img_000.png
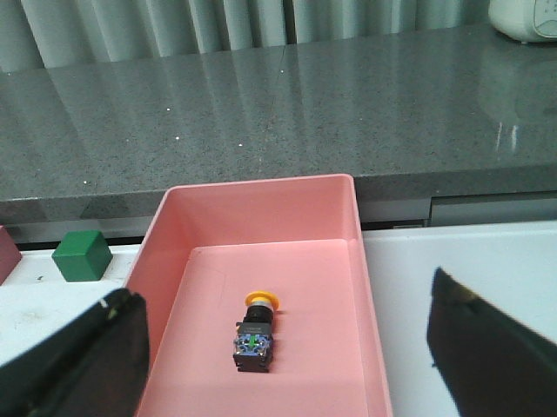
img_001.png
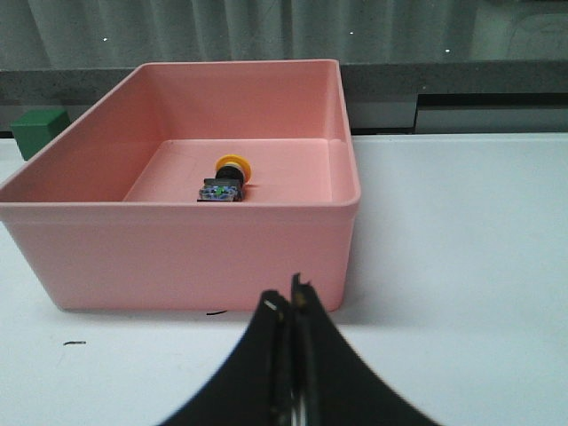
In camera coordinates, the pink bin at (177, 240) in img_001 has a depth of 282 millimeters.
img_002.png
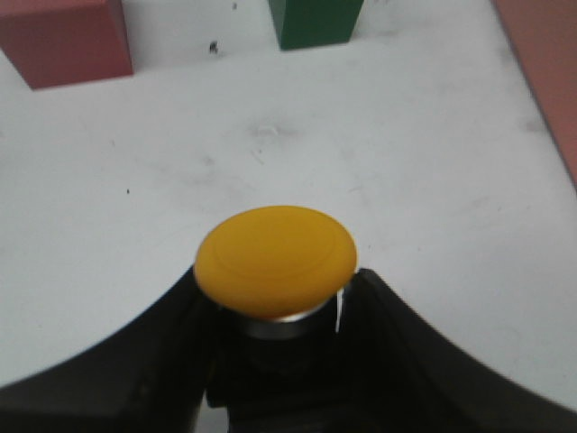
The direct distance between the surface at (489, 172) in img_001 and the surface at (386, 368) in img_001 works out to 296 millimeters.
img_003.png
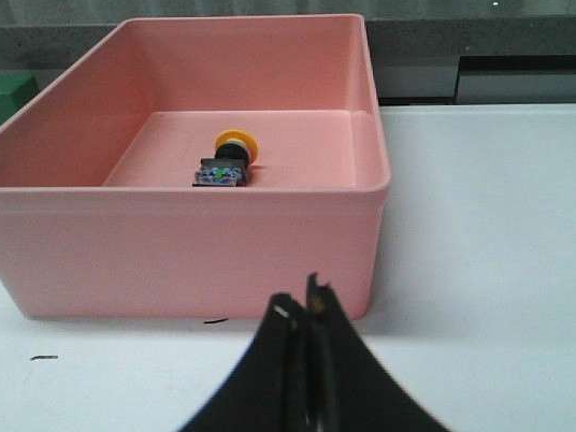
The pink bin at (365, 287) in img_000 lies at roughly 379 millimeters from the camera.
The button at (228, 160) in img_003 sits 422 millimeters from the camera.
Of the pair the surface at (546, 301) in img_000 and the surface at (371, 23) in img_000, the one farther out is the surface at (371, 23) in img_000.
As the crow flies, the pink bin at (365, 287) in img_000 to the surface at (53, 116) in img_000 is 685 millimeters.
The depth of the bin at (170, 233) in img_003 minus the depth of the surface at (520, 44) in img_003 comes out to -240 millimeters.
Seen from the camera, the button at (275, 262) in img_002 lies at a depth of 103 millimeters.
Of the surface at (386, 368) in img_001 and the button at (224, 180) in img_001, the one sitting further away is the button at (224, 180) in img_001.
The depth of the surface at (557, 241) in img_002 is 272 millimeters.
